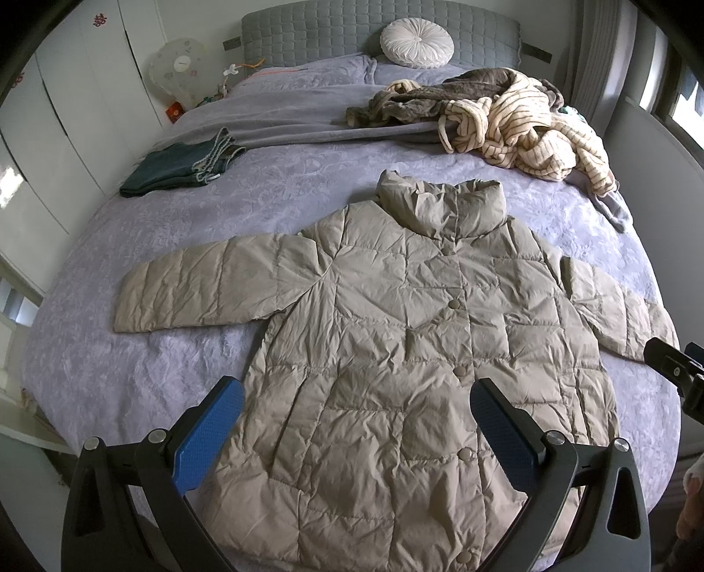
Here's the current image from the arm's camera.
3D dist point column 449, row 139 to point column 572, row 181	15.0 inches.
3D dist point column 502, row 314 to point column 383, row 86	36.0 inches.
3D dist point column 163, row 357 to point column 430, row 262	18.1 inches.
sensor-to-point column 502, row 314 distance	13.7 inches.
shallower of point column 572, row 181 and point column 163, row 357	Point column 163, row 357.
point column 430, row 262 depth from viewpoint	16.3 inches.
